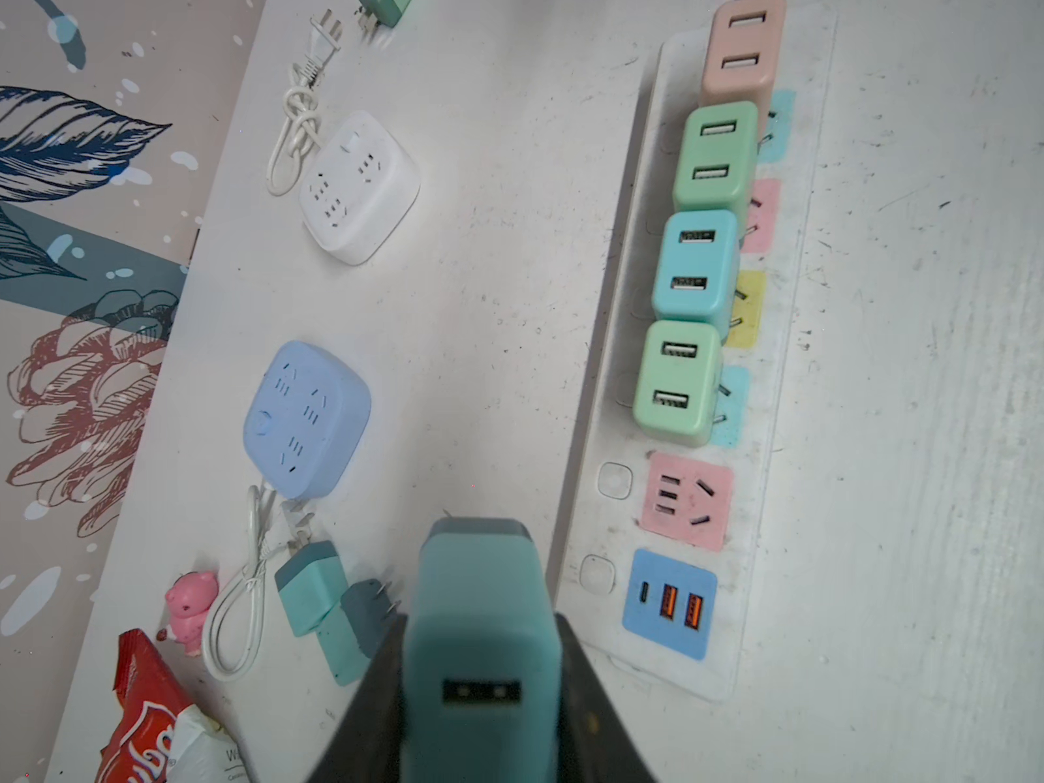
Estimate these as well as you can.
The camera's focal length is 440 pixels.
[request] Pushing the teal plug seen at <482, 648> over toward the blue cube socket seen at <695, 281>: right or left, camera view?
[1] right [2] left
[reply] 1
[request] Would the teal plug take up more of the picture if it were relocated to the white socket block seen at <360, 181>'s position?
[1] yes [2] no
[reply] 2
[request] If the gripper drifted off the blue cube socket and ended up over the teal plug, which way did it drift, right or left?
[1] left [2] right
[reply] 1
[request] If a finger tracing straight across the picture must touch the white socket block seen at <360, 181> before the power strip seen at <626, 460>, does it start from the right or left?
[1] left [2] right
[reply] 1
[request] If the arm drove the camera straight at either of the teal plug or the white socket block seen at <360, 181> at the same speed, which would leave less time to stop before impact?
[1] the white socket block [2] the teal plug
[reply] 2
[request] Placing a thin print of this photo face down on a lightbox and looking down through the paper, which side would the white socket block seen at <360, 181> appear on: right or left?
[1] right [2] left
[reply] 1
